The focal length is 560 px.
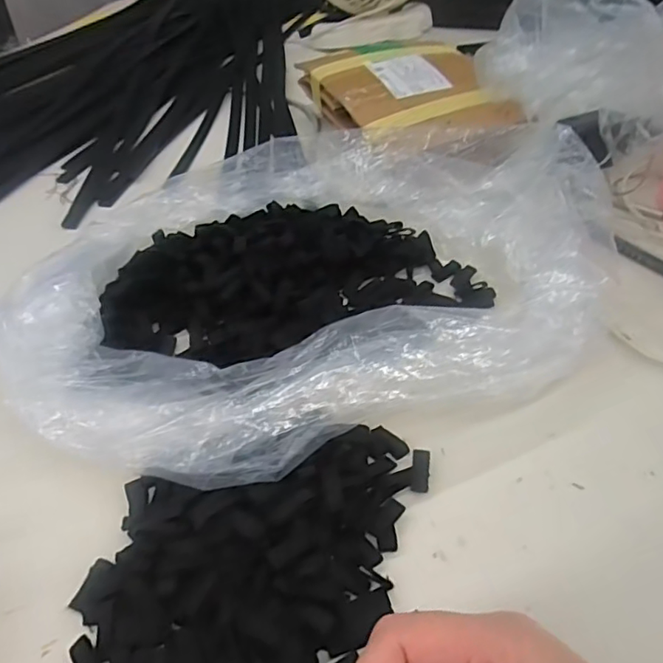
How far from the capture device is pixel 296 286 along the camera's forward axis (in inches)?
16.80

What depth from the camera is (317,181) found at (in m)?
0.51

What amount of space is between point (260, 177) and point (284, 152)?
3.1 cm

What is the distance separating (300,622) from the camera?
0.25 metres

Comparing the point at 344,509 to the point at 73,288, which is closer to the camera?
the point at 344,509

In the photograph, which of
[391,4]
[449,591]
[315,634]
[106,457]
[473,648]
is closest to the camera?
[473,648]

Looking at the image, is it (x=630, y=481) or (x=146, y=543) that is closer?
(x=146, y=543)

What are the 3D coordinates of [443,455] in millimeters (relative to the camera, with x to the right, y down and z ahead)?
(68, 75, 337)

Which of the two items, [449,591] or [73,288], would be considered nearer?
[449,591]

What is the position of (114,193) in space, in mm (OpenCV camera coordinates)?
(-232, -148, 597)

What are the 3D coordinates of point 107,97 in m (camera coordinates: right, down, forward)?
(-0.310, -0.324, 0.772)

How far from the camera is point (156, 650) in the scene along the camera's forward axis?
257 mm

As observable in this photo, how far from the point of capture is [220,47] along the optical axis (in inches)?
35.25

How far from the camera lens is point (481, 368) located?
0.32 meters

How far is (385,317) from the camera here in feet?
1.09

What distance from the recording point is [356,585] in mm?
278

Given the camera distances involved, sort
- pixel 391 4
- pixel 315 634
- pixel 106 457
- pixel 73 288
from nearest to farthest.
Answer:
pixel 315 634 → pixel 106 457 → pixel 73 288 → pixel 391 4

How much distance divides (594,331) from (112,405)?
12.30 inches

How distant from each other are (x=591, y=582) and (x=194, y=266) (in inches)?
13.18

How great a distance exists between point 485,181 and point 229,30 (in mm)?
650

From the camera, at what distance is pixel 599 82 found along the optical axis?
603 mm

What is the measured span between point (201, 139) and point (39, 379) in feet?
1.46

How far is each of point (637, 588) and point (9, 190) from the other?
0.66 m
